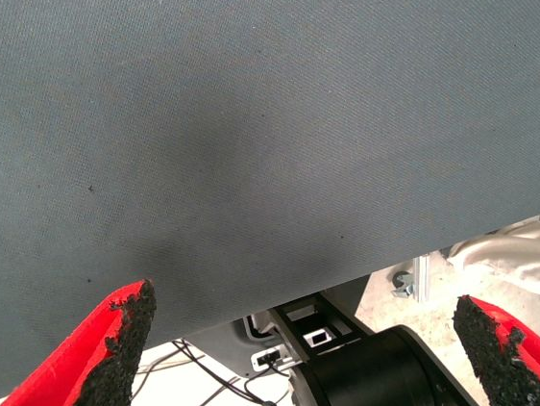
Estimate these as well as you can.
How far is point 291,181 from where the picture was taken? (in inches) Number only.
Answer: 6.2
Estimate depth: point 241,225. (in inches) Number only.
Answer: 6.2
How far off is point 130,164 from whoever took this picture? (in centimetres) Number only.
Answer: 13.6
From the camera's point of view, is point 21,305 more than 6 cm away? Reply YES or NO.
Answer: YES
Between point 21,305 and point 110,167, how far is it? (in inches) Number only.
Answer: 2.5
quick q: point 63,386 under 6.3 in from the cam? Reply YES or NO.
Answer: YES
